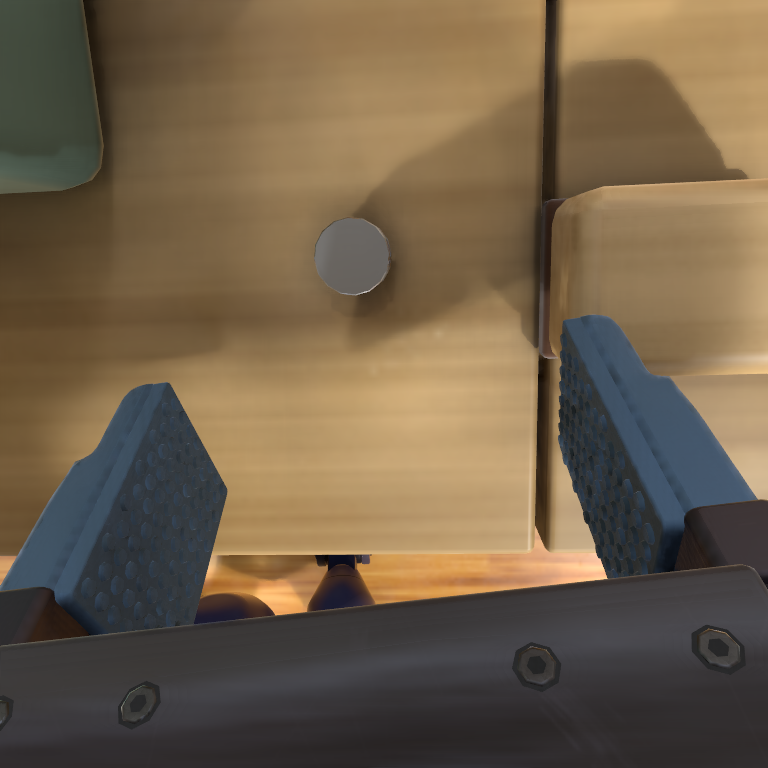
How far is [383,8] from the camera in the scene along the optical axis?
0.490 feet

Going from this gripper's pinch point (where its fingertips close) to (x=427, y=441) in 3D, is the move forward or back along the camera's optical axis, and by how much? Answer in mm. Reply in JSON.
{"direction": "forward", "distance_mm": 45}

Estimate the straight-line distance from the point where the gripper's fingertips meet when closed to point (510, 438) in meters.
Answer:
0.060

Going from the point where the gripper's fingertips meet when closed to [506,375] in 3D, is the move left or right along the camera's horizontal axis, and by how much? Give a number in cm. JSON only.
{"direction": "right", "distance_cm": 3.9}

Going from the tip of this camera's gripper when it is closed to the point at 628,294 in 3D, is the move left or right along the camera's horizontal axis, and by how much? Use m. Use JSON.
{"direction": "right", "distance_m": 0.056}

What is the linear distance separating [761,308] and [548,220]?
56mm

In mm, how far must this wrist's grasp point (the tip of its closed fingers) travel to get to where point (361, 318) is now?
46

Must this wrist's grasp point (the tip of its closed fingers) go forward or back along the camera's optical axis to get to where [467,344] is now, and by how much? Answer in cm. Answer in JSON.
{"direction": "forward", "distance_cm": 3.7}

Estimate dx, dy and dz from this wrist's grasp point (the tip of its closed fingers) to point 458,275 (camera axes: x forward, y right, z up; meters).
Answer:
(0.033, 0.024, 0.039)

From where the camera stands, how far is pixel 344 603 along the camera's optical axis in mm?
663

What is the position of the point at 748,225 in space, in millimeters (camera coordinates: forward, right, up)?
(119, 78, 34)

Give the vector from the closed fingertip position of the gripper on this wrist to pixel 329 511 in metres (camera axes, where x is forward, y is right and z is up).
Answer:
(0.052, -0.016, -0.035)

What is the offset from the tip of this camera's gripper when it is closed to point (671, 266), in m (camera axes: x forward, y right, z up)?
(-0.010, 0.065, 0.033)

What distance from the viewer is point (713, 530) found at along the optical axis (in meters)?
0.071

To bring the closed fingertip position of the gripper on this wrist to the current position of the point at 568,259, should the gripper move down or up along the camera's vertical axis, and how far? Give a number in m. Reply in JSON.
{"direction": "up", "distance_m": 0.036}

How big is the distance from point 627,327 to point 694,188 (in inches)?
1.27

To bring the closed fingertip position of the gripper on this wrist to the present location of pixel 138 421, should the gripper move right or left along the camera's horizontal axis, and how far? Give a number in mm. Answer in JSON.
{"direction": "left", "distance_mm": 48}

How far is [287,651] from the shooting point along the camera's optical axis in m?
0.063

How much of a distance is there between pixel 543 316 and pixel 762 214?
0.183ft

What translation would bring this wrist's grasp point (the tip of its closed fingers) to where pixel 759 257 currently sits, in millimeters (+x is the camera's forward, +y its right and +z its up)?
(-11, 83, 34)
